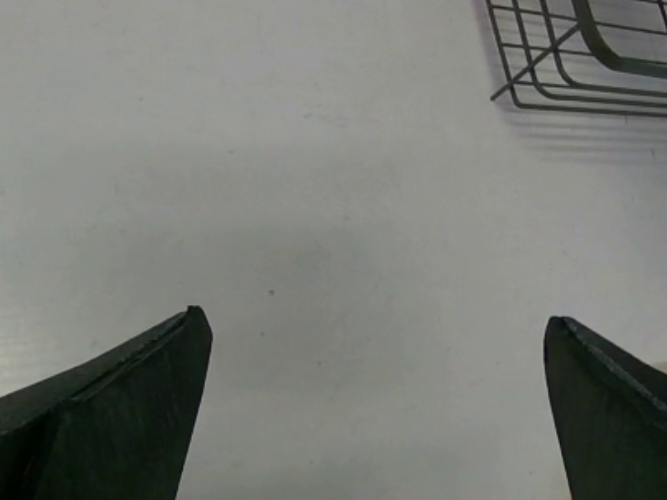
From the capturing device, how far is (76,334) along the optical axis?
0.31m

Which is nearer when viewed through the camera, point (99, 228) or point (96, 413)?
point (96, 413)

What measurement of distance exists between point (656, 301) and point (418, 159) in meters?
0.21

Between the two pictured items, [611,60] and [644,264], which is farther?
[644,264]

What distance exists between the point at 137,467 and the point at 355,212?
27.6 cm

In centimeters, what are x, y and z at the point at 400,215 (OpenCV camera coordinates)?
(4.1, -2.1, 39.1)

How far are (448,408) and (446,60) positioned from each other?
0.768ft

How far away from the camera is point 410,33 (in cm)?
43.4

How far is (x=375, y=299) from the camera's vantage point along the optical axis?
0.37 meters

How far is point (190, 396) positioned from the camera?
143mm

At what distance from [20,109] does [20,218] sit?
0.181 feet

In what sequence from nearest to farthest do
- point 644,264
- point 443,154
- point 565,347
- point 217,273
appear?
point 565,347
point 217,273
point 443,154
point 644,264

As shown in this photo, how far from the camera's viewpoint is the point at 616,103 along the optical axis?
1.529 ft

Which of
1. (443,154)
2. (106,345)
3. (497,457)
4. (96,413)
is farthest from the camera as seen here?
(443,154)

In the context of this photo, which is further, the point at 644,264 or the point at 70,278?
the point at 644,264

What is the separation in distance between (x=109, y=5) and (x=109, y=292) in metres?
0.16

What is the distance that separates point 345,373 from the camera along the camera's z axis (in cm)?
35.0

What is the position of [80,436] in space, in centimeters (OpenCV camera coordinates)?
(-3.6, 2.7, 9.5)

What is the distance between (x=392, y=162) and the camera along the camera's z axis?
15.73 inches

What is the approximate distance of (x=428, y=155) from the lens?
1.351ft

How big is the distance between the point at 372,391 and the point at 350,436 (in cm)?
2.7

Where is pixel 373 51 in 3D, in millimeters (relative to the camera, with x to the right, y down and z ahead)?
(27, -128, 418)

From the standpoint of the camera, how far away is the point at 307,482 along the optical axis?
0.33 m
